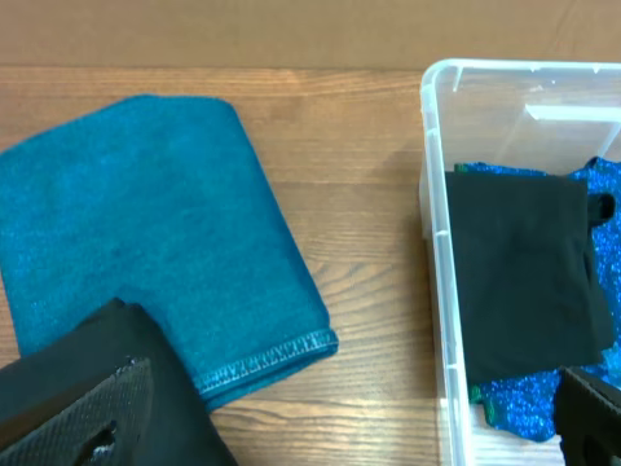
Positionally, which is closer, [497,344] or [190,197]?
[497,344]

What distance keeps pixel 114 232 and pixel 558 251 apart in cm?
35.8

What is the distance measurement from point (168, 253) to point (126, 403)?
0.273 meters

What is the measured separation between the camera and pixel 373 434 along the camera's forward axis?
1.072 feet

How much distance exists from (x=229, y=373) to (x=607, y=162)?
0.380 metres

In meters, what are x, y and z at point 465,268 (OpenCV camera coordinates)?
(0.115, 0.026, 0.302)

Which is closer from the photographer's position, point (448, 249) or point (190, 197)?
point (448, 249)

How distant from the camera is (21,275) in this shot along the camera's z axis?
0.362 m

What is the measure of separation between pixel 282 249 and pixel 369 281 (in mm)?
89

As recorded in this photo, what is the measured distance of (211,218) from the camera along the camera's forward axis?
361 mm

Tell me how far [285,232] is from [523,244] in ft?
0.644

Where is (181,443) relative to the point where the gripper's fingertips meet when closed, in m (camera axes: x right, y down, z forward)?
(-0.091, 0.102, 0.184)

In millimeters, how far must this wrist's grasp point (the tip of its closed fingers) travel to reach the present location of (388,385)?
270

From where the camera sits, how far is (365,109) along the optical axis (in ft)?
1.581

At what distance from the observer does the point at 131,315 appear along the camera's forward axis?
30.4 centimetres

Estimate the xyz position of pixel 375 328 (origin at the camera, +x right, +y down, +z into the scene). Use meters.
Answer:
(0.058, 0.083, 0.365)

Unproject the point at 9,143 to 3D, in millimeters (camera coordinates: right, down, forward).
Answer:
(-328, -99, 491)

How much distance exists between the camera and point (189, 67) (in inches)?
20.87

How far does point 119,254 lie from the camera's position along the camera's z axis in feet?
1.172

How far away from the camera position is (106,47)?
51.4cm

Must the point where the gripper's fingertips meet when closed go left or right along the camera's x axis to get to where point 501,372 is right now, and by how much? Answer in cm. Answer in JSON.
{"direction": "right", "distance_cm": 12.8}

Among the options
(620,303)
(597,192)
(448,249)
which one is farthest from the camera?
(597,192)

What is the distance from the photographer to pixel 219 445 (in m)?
0.294

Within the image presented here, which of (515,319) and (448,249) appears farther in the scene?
(515,319)

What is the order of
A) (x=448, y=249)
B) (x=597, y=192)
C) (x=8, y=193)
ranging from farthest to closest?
(x=8, y=193) → (x=597, y=192) → (x=448, y=249)

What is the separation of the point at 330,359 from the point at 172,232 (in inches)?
6.65

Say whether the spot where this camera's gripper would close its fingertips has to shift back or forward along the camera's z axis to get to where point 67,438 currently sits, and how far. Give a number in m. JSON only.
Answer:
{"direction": "back", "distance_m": 0.021}
